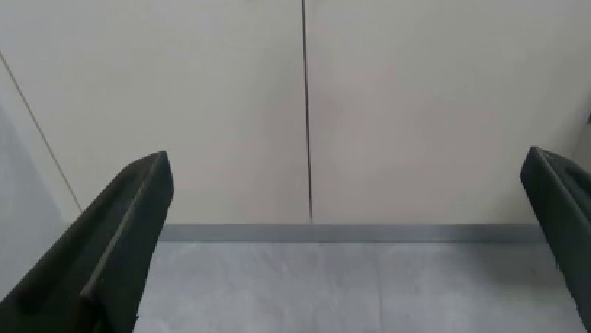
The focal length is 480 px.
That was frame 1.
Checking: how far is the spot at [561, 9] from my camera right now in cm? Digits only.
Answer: 57.9
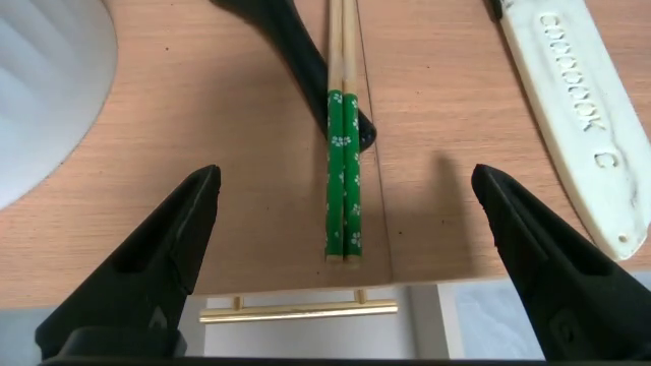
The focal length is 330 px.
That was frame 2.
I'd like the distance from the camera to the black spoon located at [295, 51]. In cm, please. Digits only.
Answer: 18.1
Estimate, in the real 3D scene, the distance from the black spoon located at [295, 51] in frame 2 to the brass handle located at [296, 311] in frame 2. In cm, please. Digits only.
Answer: 19.4
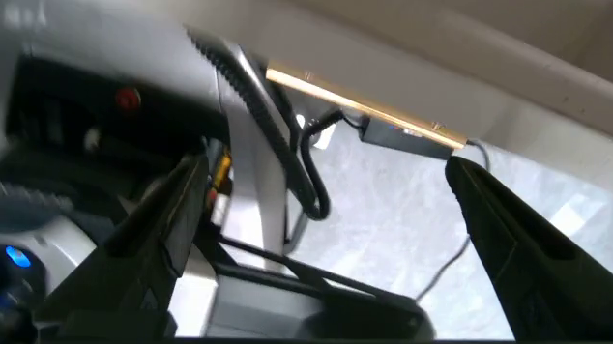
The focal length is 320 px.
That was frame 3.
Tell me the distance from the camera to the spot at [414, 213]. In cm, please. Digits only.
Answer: 82.4
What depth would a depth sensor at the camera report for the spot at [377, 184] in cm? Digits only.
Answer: 77.7
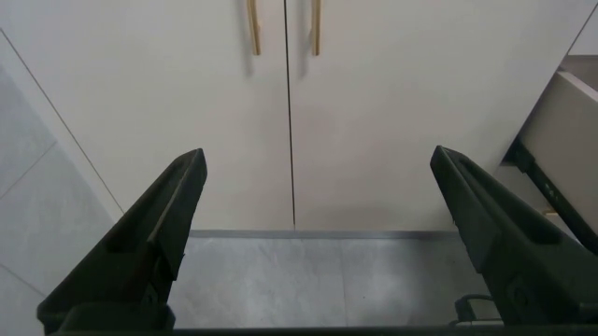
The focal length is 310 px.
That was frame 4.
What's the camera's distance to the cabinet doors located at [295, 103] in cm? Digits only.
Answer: 51.0
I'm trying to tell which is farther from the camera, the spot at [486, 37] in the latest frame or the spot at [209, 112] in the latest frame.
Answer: spot at [209, 112] in the latest frame
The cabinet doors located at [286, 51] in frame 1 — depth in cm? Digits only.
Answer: 62.9
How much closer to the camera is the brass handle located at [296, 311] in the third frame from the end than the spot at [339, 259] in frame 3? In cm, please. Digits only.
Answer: 66.2
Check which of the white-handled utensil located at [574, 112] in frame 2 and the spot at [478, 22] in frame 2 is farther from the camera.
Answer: spot at [478, 22] in frame 2
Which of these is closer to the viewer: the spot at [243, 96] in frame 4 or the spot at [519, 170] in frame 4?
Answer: spot at [243, 96] in frame 4
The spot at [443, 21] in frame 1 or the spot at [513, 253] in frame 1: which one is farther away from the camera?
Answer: spot at [513, 253] in frame 1
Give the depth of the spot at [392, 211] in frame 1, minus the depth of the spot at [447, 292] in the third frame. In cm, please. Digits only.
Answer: -17.5
